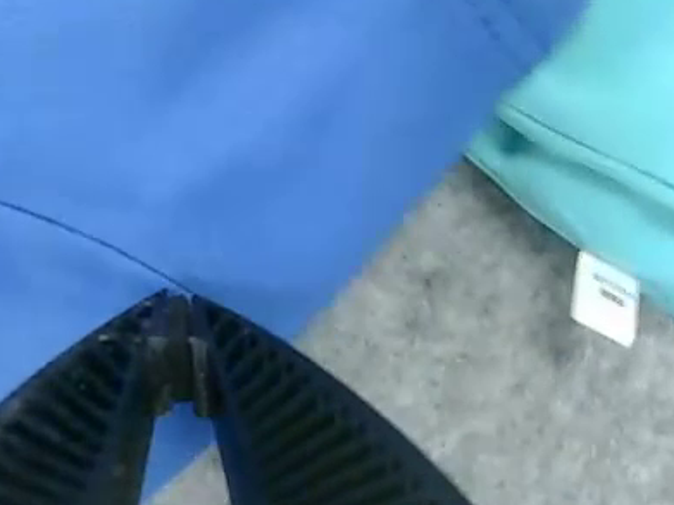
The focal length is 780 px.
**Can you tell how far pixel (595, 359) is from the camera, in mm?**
around 193 mm

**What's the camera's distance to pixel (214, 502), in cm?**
around 16.3 cm

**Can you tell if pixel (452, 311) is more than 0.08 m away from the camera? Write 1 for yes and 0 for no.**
1

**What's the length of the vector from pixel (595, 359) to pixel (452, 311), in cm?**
around 4.2 cm

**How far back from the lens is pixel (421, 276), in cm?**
around 16.6 cm

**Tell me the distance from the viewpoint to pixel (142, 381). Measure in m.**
around 0.113 m

